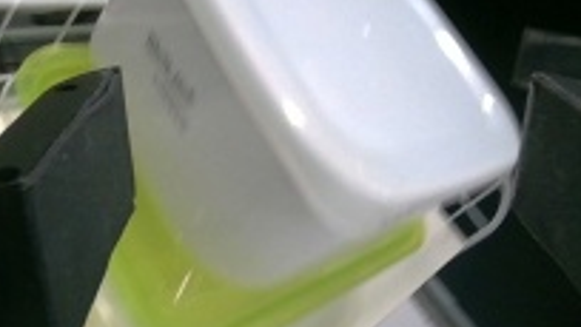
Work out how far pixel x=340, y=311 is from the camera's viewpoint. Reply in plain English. 29 centimetres from the camera.
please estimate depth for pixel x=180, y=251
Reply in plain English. Somewhere near 19 centimetres.
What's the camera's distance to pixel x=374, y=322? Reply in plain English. 30 centimetres, roughly.
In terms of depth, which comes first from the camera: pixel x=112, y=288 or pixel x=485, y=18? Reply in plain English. Pixel x=112, y=288 is nearer the lens.
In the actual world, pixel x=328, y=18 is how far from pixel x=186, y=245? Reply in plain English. I get 8 centimetres.
